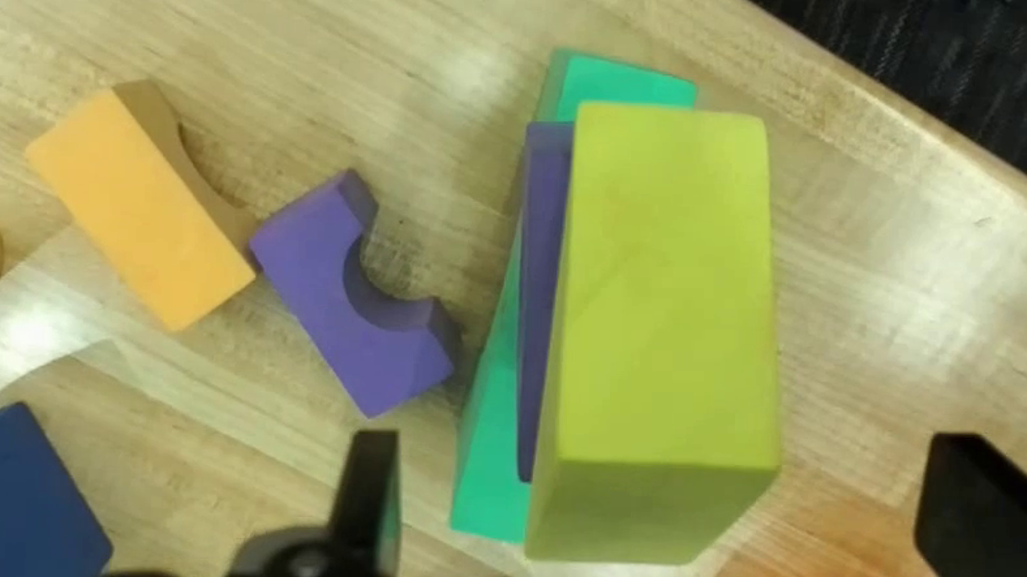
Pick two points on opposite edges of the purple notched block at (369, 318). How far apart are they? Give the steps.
True size ≈ 7.7 cm
Edges: (296, 201), (418, 395)
Size in the image = sqrt((418 - 296)^2 + (395 - 201)^2) = 229 px
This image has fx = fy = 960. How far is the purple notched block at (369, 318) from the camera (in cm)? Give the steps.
Depth = focal length * true size / size in the image = 960 * 7.7 / 229 = 32.3 cm
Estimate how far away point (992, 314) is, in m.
0.358
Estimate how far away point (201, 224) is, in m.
0.314
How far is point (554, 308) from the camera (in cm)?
19.8
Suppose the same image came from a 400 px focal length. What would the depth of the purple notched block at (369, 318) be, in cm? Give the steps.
Depth = focal length * true size / size in the image = 400 * 7.7 / 229 = 13.4 cm
